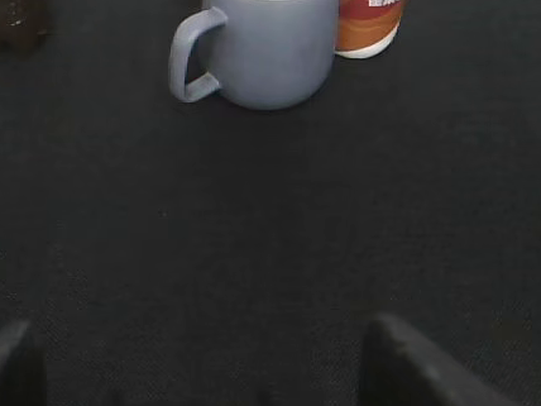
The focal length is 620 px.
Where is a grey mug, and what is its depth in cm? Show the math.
Pixel: (266, 32)
Edge pixels: (176, 32), (335, 32)
Span in pixels = 335 - 176 = 159 px
Real span ≈ 9.1 cm
Distance = focal length × real span / span in pixels = 620 × 9.1 / 159 = 35.5 cm
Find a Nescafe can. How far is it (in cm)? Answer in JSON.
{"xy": [373, 8], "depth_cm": 36.5}
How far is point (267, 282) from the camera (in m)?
0.299
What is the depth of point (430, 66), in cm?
38.5
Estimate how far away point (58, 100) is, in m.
0.376
